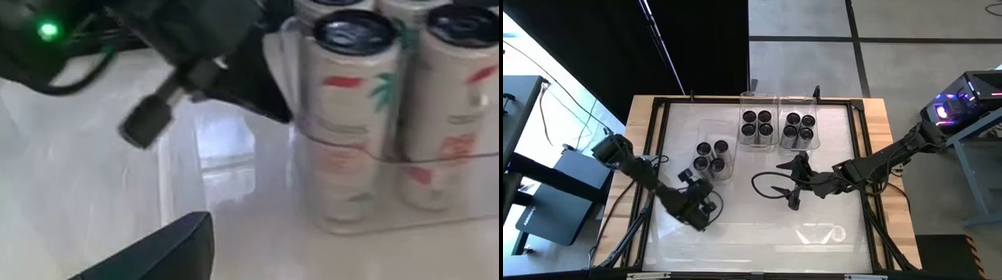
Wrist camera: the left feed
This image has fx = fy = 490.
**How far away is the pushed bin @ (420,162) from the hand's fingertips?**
about 273 millimeters

